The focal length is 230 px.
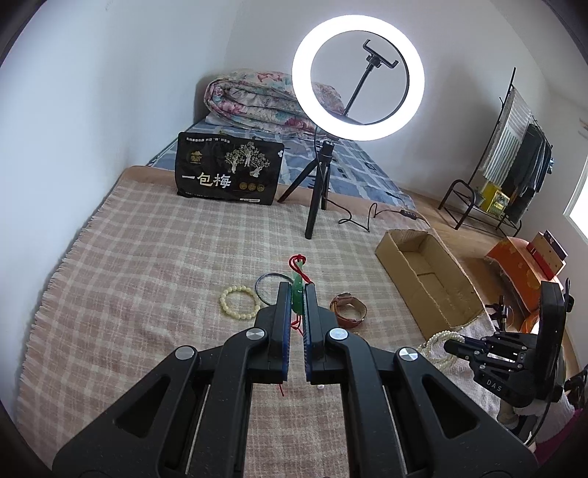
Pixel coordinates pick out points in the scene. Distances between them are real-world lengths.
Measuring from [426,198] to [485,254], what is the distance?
0.832m

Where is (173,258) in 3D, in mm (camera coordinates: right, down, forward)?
(-198, 44, 331)

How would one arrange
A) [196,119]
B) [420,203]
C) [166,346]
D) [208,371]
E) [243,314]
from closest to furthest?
[208,371], [166,346], [243,314], [196,119], [420,203]

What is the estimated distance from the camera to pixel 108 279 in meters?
0.253

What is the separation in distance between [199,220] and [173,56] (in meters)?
0.597

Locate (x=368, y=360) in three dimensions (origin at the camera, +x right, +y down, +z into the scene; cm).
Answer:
(2.4, 4.2, 6.3)

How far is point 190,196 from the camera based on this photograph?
475 millimetres

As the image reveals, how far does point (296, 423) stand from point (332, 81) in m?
1.742

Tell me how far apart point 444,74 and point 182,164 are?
205.4cm

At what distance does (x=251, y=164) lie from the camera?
469 mm

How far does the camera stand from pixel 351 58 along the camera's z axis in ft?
3.987

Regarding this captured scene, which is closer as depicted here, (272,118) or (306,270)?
(306,270)

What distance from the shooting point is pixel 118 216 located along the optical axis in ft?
1.174

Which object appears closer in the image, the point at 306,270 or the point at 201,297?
the point at 201,297

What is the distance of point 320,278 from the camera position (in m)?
0.394

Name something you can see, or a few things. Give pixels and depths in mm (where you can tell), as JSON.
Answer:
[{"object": "red cord", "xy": [297, 258]}, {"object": "pink checked blanket", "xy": [147, 257], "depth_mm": 314}]

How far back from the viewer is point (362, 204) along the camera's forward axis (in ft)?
2.184

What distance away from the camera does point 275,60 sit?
1.180 m
